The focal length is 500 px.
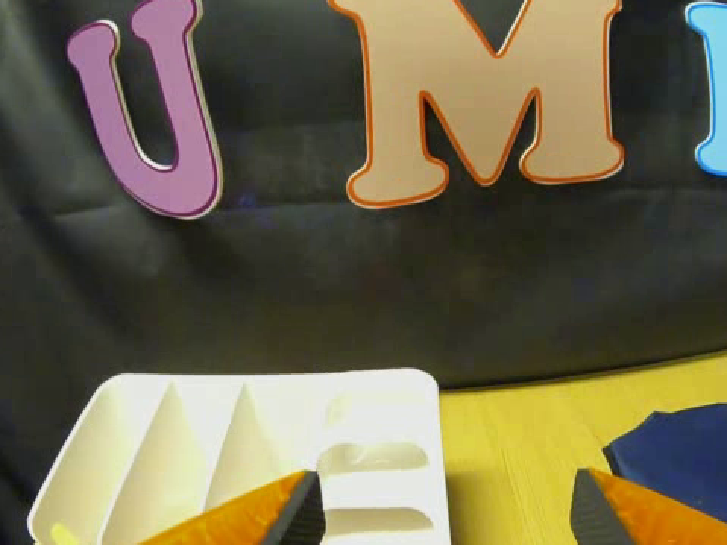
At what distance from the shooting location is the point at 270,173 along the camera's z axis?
507mm

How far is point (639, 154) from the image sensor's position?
19.55 inches

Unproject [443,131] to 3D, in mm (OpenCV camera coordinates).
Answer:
(81, -169, 487)

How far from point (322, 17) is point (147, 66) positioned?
0.662 feet

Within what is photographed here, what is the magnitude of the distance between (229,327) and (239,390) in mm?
205

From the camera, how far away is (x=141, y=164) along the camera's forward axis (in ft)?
1.65

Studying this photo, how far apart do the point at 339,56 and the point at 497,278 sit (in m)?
0.34

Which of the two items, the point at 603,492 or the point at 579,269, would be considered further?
the point at 579,269

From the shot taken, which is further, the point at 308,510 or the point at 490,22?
the point at 490,22

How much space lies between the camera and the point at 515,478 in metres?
0.49

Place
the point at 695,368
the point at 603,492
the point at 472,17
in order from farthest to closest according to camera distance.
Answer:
1. the point at 695,368
2. the point at 472,17
3. the point at 603,492

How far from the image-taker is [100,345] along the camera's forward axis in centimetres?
60.5

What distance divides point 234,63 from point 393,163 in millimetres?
214

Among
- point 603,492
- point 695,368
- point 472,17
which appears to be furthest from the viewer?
point 695,368

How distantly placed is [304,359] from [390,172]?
0.29 meters

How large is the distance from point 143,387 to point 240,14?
0.44 metres

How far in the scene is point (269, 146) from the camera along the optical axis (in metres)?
0.49

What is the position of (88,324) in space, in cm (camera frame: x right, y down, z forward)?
(-38.4, 7.7, 59.3)

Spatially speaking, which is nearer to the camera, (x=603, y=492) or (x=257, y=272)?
(x=603, y=492)

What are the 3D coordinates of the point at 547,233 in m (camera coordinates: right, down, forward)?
(0.212, -0.053, 0.532)

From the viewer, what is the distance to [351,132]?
49.0 cm

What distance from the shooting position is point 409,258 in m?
0.54

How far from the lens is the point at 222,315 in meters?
0.59
